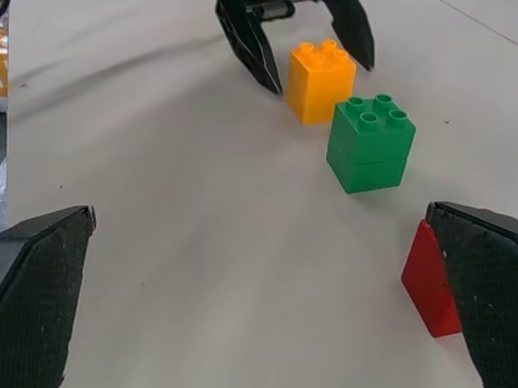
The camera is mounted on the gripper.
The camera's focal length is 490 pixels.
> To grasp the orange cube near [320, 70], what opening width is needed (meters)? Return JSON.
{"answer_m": 0.04}
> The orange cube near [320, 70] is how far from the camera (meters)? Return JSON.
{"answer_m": 0.28}
